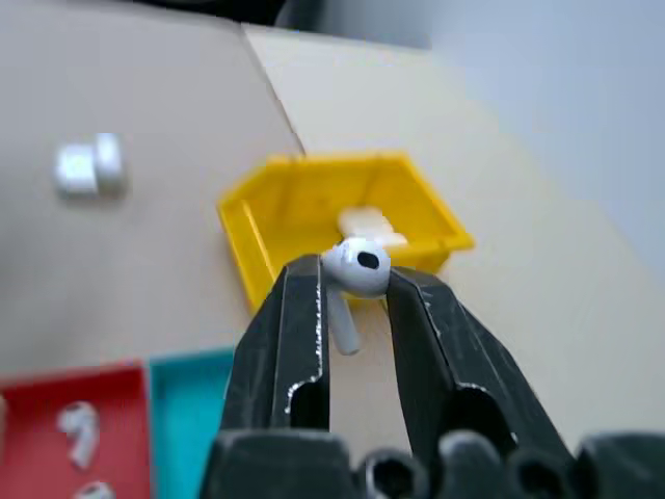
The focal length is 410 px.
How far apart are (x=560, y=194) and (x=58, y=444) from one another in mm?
661

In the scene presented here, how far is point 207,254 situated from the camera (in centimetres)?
33.8

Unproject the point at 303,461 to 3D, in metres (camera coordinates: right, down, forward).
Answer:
(-0.003, 0.023, 0.044)

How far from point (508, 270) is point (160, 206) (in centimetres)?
36.2

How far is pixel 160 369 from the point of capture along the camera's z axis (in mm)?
244

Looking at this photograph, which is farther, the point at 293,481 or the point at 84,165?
the point at 84,165

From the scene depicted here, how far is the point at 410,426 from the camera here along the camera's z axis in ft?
0.246

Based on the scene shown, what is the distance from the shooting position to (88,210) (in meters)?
0.337

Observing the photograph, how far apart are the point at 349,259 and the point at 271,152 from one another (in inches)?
15.45

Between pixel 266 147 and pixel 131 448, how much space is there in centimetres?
33.6

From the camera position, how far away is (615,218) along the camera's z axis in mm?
551

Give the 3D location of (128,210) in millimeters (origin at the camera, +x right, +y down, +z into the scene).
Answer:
(-169, -33, 348)

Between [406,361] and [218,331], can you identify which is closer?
[406,361]

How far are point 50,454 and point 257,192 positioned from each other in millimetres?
218

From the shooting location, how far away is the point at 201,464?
22.5cm

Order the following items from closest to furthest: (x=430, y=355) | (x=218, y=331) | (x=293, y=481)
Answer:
(x=293, y=481) < (x=430, y=355) < (x=218, y=331)

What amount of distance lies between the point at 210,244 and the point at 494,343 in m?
0.308

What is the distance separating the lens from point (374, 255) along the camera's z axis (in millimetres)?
98

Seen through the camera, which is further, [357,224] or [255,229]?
[357,224]

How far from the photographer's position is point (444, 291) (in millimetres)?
76

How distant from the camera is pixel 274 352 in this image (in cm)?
6.1

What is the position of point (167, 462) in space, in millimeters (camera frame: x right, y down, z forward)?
(-86, 116, 221)

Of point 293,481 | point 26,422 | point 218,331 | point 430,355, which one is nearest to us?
point 293,481
